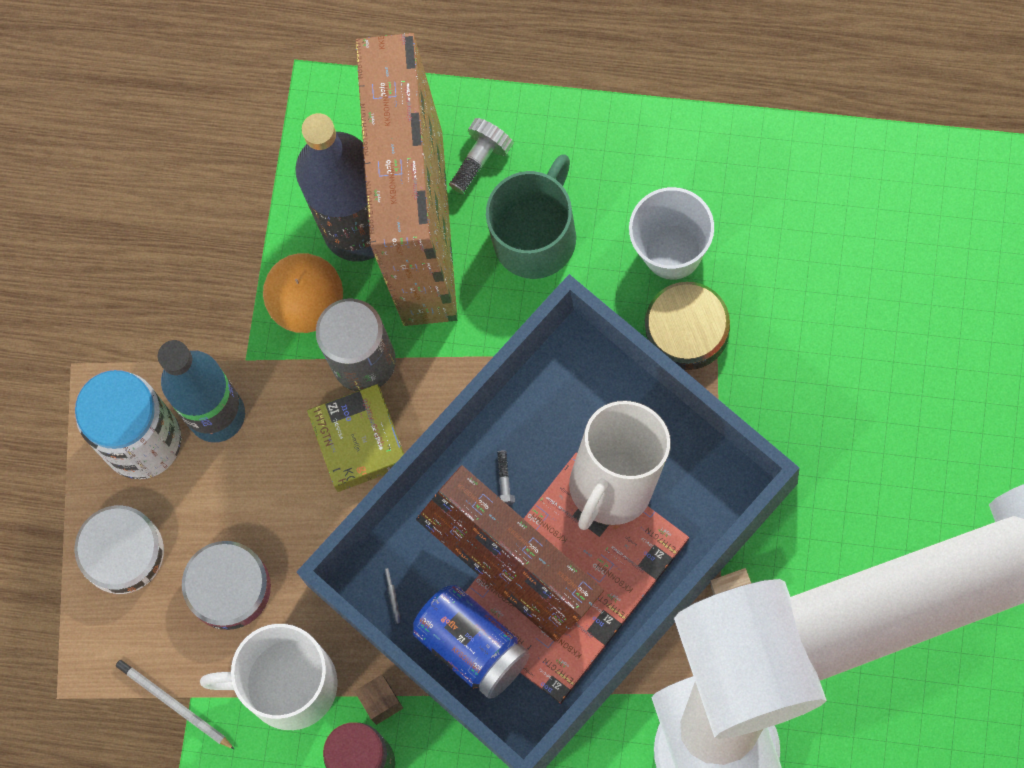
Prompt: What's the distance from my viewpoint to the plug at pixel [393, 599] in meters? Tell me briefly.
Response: I'd estimate 2.82m.

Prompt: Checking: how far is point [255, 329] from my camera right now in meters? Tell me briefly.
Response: Roughly 2.91m from the viewpoint.

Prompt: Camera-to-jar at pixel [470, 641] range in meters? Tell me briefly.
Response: Roughly 2.73m from the viewpoint.

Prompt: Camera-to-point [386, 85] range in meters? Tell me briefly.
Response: I'd estimate 2.66m.

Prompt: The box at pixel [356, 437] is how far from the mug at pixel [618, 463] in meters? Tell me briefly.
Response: I'd say 0.26m.

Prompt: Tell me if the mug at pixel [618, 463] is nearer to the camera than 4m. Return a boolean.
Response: True

